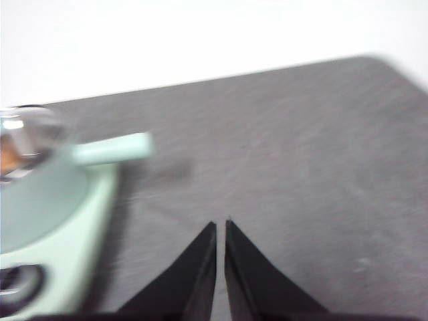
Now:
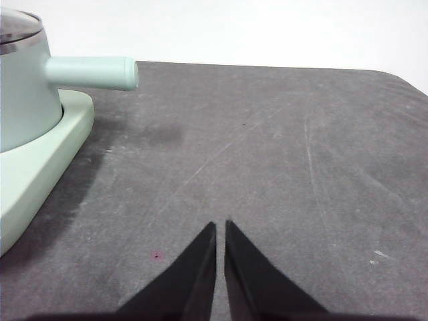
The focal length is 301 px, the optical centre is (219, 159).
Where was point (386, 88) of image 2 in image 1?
[374, 77]
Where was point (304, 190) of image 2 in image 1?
[299, 210]
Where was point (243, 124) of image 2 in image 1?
[243, 147]
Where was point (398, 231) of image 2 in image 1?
[378, 238]
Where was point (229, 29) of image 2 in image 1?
[218, 46]
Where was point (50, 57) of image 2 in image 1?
[78, 146]
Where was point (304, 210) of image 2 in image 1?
[300, 229]
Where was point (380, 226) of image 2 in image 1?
[362, 235]
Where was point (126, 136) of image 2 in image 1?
[144, 180]
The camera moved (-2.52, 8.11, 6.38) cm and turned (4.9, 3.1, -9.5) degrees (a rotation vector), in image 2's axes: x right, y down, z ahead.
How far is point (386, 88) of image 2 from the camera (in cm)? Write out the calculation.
Same point in image 1: (374, 77)
Lens distortion: small
Corrected for the turn = (374, 77) rotated by (-4.9, -3.1, 9.5) degrees = (361, 130)
Disparity in y = 130 - 88 = 42 px
Pixels from centre = 130 - 159 = -29 px
Depth = (focal length * move down - pixels from centre * move ahead) / disparity = (301 * 8.11 - (-29) * 6.38) / 42 = (2441.11 - (-185.02)) / 42 = 2626.13 / 42 = 62.5 cm
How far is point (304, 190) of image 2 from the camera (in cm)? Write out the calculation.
Same point in image 1: (299, 210)
Lens distortion: small
Corrected for the turn = (299, 210) rotated by (-4.9, -3.1, 9.5) degrees = (272, 247)
Disparity in y = 247 - 190 = 57 px
Pixels from centre = 247 - 159 = 88 px
Depth = (focal length * move down - pixels from centre * move ahead) / disparity = (301 * 8.11 - 88 * 6.38) / 57 = (2441.11 - 561.44) / 57 = 1879.67 / 57 = 33.0 cm
